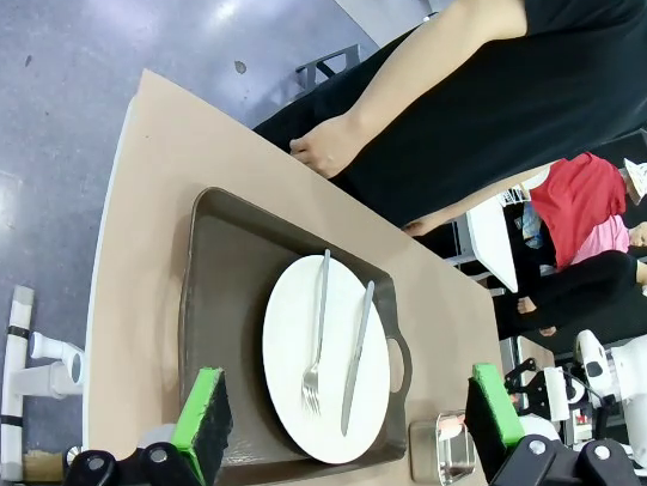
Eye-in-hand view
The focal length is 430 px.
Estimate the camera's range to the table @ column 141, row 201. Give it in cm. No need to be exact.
38cm
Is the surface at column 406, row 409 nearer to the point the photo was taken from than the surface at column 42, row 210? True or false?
true
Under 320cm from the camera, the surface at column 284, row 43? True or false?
true
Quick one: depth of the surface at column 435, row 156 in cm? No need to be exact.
68cm
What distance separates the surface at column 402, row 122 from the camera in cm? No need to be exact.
66cm
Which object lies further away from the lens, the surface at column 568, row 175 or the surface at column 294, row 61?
the surface at column 294, row 61
